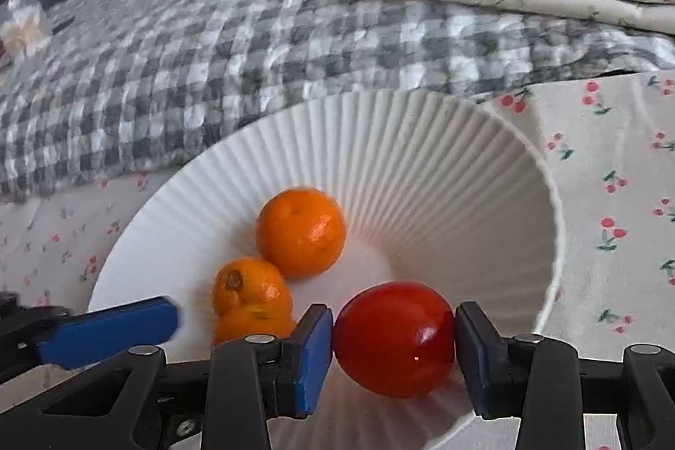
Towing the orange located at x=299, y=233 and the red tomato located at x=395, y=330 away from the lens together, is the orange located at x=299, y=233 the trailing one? no
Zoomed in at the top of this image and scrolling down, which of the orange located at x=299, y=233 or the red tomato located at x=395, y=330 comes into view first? the orange
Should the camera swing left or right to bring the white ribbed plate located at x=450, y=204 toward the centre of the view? right
